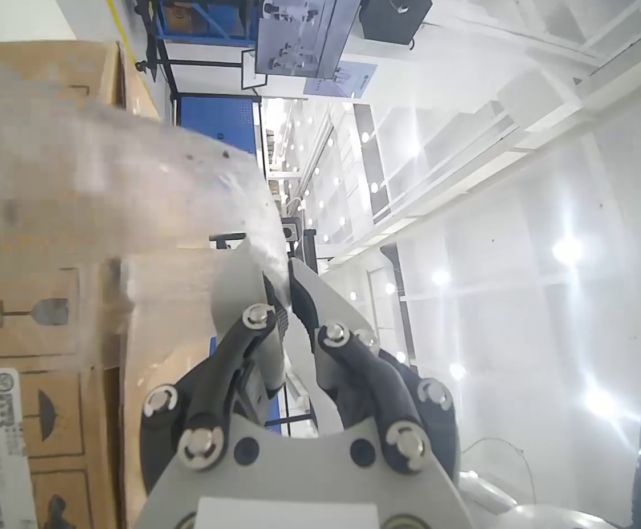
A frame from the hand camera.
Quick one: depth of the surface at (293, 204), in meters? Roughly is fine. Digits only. 5.95
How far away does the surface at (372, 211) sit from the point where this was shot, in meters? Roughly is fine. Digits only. 5.73
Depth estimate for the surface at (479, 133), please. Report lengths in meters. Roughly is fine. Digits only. 4.31
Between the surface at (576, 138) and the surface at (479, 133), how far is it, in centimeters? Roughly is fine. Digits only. 150
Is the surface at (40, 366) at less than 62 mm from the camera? No
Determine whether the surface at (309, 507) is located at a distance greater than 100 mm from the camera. No
